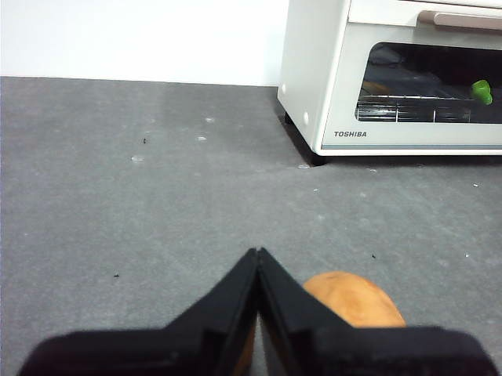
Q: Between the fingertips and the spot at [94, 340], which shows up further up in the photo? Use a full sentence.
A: The fingertips are further up in the photo.
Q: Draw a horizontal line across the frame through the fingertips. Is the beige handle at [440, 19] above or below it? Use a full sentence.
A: The beige handle at [440, 19] appears above the fingertips in the frame.
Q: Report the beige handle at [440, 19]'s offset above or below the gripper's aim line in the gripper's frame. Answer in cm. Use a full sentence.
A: The TCP, moving up or down in gripper coordinates to center on the beige handle at [440, 19], needs to go 10 cm up.
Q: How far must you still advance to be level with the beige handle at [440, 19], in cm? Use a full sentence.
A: The along-axis distance from the fingertips to the beige handle at [440, 19] works out to 28 cm.
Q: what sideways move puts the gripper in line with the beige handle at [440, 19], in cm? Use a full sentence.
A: To be in line with the beige handle at [440, 19], the fingertips should slide 18 cm to the right.
